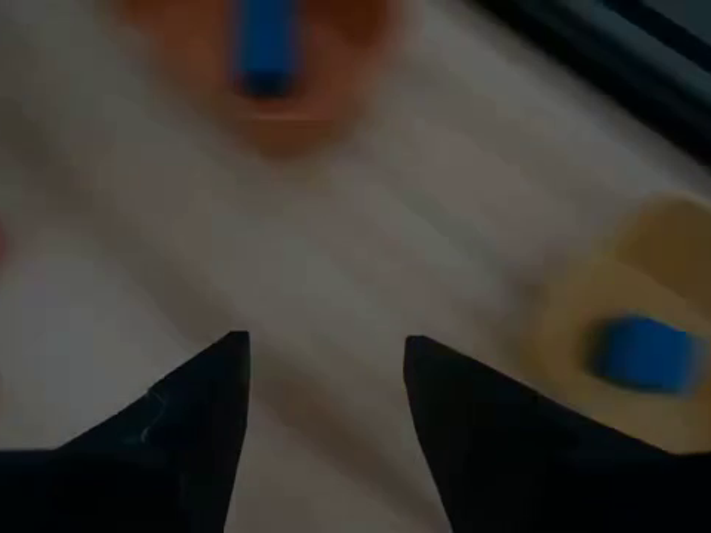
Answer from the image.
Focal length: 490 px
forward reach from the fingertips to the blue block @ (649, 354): 0.101 meters
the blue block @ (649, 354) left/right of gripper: right
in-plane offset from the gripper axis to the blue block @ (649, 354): 0.160 meters right and 0.061 meters down
